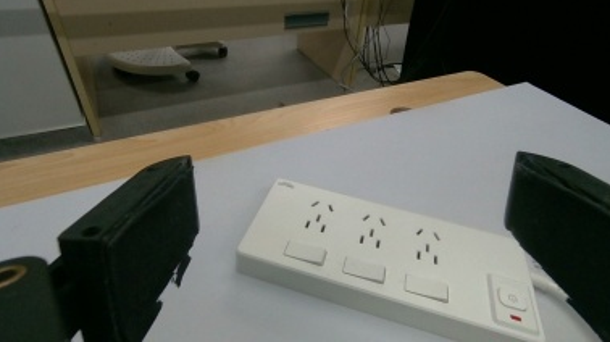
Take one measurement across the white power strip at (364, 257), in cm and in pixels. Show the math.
True span ≈ 21.1 cm
Edges: (248, 227), (534, 302)
Apparent span = √((534 − 248)² + (302 − 227)²) = 296 px
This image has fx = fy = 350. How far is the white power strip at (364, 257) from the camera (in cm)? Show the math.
Distance from the camera = focal length × true span / apparent span = 350 × 21.1 / 296 = 24.9 cm
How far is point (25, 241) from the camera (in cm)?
27.1
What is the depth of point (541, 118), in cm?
49.9
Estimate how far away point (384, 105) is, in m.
0.534
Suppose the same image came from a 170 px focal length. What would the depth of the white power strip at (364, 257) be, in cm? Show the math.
Distance from the camera = focal length × true span / apparent span = 170 × 21.1 / 296 = 12.1 cm
